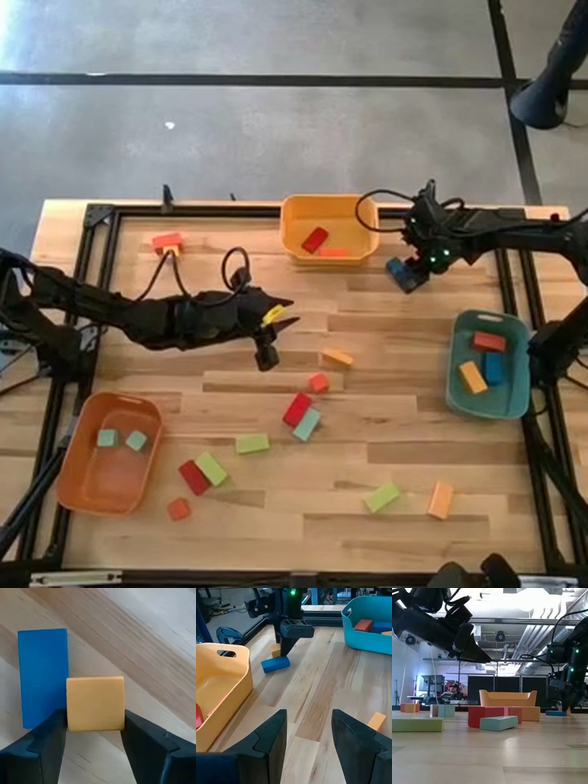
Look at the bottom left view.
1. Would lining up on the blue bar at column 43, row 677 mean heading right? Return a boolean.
False
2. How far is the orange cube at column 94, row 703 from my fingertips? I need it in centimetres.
2 cm.
